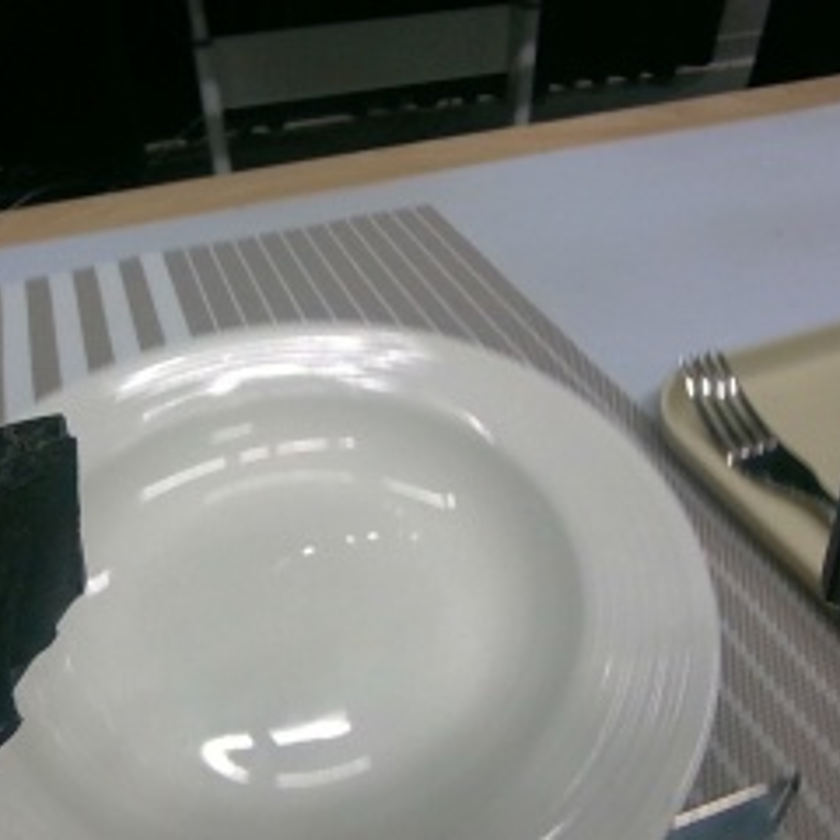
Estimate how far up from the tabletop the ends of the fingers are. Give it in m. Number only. 0.112
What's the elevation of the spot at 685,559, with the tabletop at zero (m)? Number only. 0.036
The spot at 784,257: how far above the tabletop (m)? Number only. 0.000
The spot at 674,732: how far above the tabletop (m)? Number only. 0.036
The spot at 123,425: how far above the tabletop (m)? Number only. 0.030
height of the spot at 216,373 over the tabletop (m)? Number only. 0.032
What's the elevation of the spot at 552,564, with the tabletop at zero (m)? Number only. 0.023
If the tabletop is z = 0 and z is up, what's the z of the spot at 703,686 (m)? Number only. 0.037
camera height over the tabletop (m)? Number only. 0.193
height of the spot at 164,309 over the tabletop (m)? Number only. 0.000
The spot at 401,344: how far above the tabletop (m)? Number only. 0.035
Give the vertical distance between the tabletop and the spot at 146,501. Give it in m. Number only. 0.017
